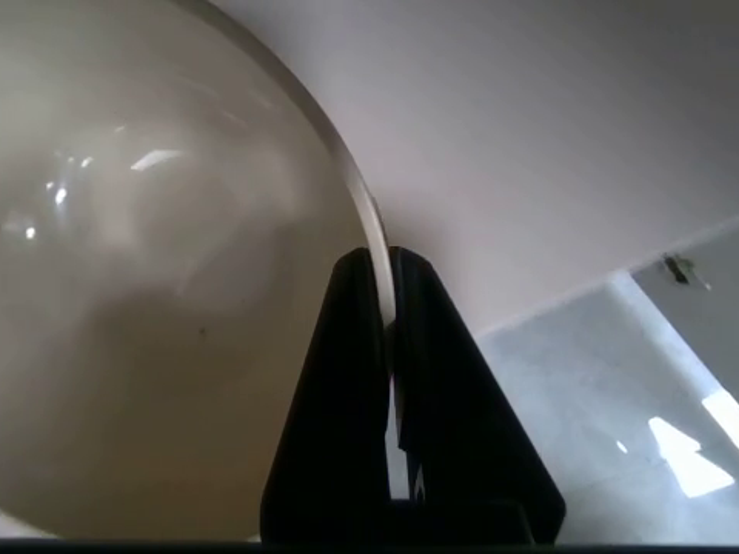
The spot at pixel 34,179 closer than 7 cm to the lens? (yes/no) no
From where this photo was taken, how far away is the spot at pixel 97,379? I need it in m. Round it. 0.18
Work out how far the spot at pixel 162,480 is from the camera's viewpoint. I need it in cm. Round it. 16
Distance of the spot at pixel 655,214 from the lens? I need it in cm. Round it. 17
